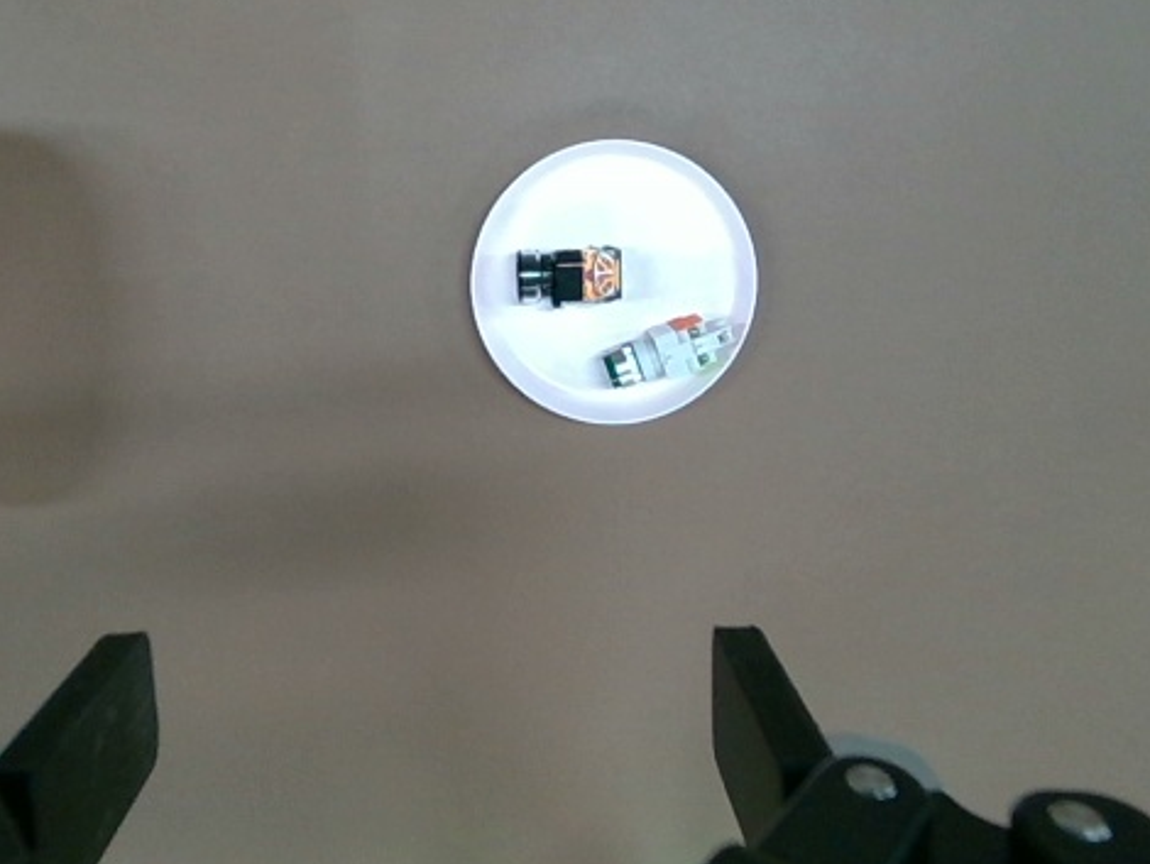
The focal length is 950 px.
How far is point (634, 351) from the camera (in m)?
0.613
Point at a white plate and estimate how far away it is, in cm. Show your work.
Pixel: (627, 194)
Opposite edges: (513, 383), (715, 181)
Size in pixels = sqrt((715 - 513)^2 + (383 - 181)^2) = 286 px
Real size: about 18.6 cm
Distance from the camera = focal length * real size / size in pixels = 950 * 18.6 / 286 = 61.8 cm
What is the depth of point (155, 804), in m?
0.677
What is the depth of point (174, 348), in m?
0.642
